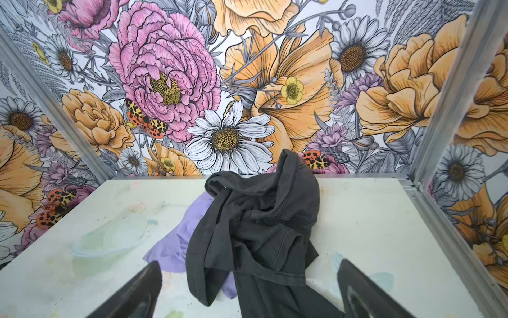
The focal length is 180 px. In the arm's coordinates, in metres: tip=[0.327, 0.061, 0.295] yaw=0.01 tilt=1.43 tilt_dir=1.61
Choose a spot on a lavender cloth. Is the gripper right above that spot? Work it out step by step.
Lavender cloth: pixel (168, 252)
Where the gripper would land: below the image
Gap right in the image ≈ -0.254 m
Gap up in the image ≈ 0.207 m
Image right, in the arm's axes = (cos(yaw), sin(yaw)) = (cos(0.01), sin(0.01)) = (1.000, 0.010)
Image up, in the arm's axes = (-sin(yaw), cos(yaw)) = (-0.010, 1.000)
Move = gap right * image right + gap up * image up = -0.254 * (1.000, 0.010) + 0.207 * (-0.010, 1.000) = (-0.256, 0.204) m
Target = tip + move = (0.327, 0.061) + (-0.256, 0.204) = (0.071, 0.265) m
Length of the move = sqrt((-0.256)^2 + 0.204^2) = 0.327 m
Lined up (within 0.02 m)? 0.327 >= 0.02, so no
